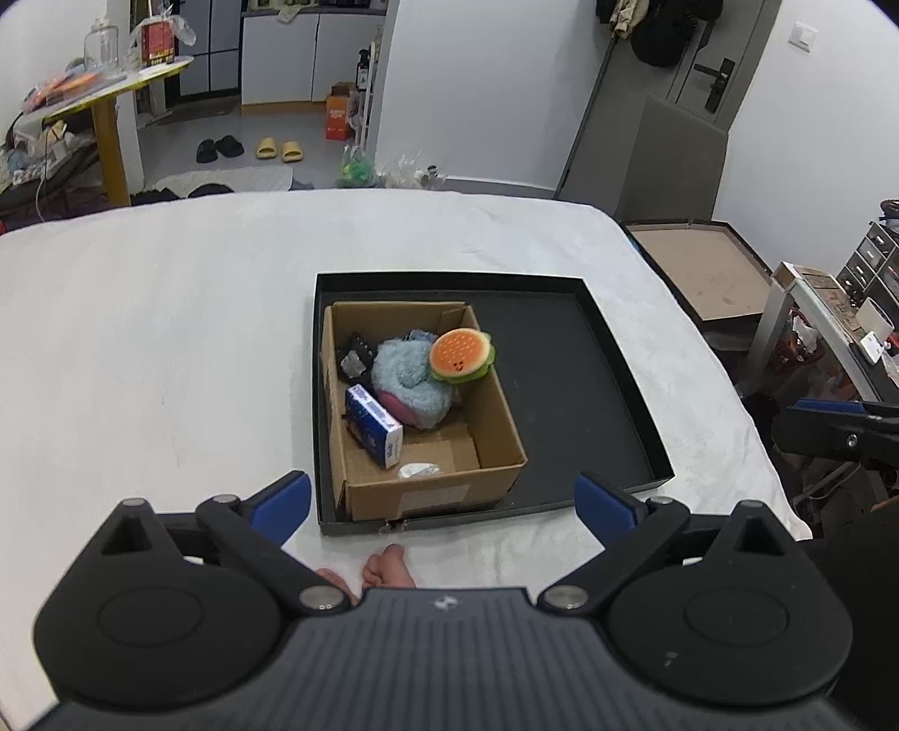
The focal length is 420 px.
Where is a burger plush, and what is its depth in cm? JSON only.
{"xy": [461, 355], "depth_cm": 38.7}
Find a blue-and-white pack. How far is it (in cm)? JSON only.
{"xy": [374, 425], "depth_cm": 37.5}
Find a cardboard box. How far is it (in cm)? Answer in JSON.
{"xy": [433, 495], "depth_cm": 33.6}
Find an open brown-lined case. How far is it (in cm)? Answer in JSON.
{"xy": [703, 270], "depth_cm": 83.3}
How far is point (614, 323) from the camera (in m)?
0.636
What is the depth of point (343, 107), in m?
1.815
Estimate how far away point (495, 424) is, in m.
0.388
